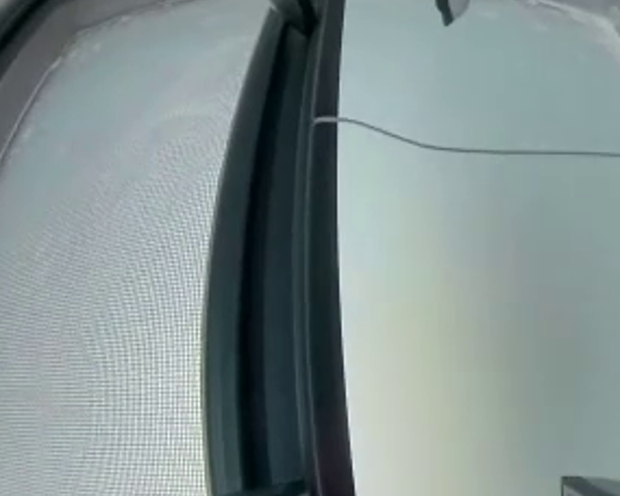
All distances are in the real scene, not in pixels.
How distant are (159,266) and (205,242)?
35 millimetres

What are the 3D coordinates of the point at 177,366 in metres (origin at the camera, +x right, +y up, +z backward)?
(-0.083, -0.066, -0.197)

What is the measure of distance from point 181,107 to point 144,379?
0.221 metres

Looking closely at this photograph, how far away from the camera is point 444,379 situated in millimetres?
160

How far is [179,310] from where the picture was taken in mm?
213

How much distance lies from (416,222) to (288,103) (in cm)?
10.8

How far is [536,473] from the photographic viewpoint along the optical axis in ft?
0.403

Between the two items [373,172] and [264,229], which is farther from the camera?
[373,172]

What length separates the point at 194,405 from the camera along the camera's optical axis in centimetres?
18.4

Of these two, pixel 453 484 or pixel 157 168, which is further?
pixel 157 168

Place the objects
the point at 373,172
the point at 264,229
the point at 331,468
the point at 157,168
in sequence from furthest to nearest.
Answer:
the point at 157,168 → the point at 373,172 → the point at 264,229 → the point at 331,468

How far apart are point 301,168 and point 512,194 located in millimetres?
162

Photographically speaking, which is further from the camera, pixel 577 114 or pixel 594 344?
pixel 577 114

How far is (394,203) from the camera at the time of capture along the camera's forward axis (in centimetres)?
21.7

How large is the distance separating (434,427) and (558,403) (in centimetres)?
8.0

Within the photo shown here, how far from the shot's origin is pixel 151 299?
0.724ft

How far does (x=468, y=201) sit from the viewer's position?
20.9 cm

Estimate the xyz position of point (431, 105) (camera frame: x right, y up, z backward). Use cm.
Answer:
(9.0, 12.0, -25.6)

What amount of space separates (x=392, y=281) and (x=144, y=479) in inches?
7.59

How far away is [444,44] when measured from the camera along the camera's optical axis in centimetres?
29.5

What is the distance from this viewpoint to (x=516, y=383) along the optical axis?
14.9 cm

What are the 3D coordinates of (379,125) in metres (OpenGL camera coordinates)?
(0.048, 0.095, -0.252)

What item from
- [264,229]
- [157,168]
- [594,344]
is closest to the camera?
[264,229]
